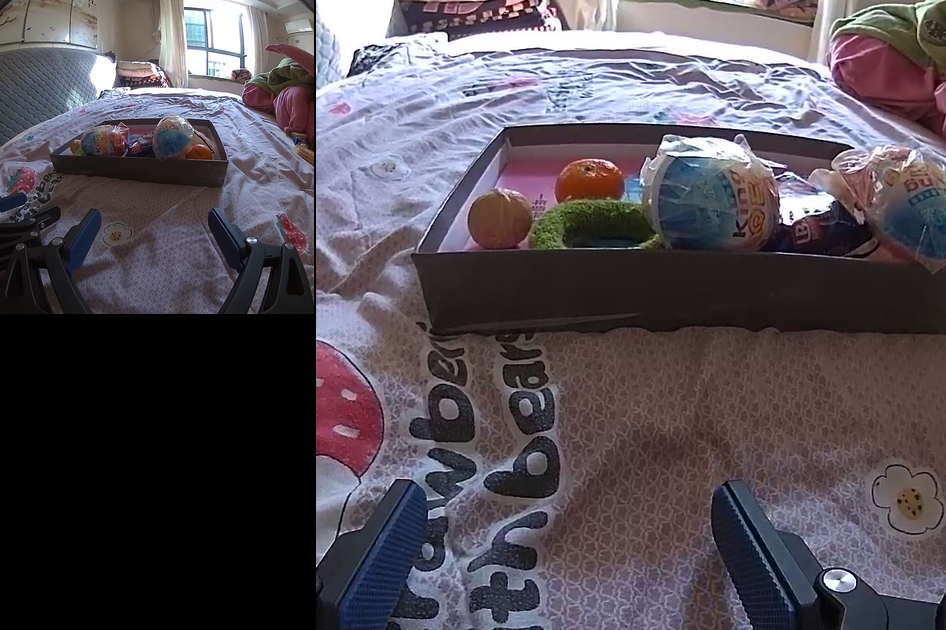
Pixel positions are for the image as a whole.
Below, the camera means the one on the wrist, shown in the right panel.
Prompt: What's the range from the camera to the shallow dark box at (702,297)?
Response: 186 mm

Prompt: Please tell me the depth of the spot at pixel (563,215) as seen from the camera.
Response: 220 mm

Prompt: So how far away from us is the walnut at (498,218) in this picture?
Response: 215 mm

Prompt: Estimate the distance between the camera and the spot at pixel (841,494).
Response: 136 mm

